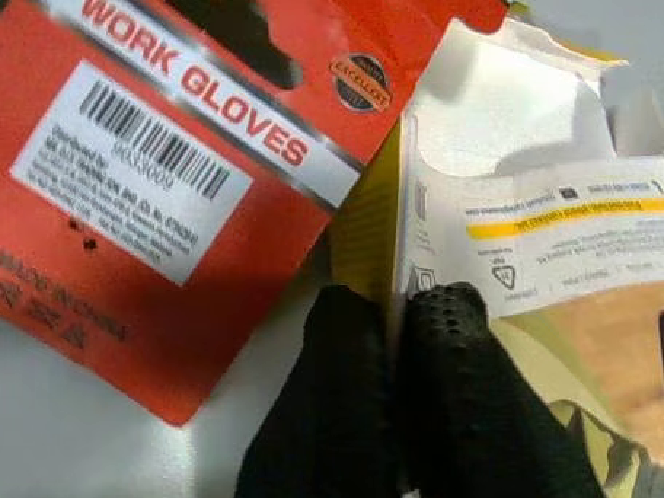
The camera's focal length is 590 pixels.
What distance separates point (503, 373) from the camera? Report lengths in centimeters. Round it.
7 centimeters
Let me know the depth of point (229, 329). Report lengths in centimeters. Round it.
9 centimeters
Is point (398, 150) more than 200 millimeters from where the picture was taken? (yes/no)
no
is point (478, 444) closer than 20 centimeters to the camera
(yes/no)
yes
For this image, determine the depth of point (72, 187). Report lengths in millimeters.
90 millimeters
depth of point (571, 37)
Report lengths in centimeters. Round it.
17 centimeters
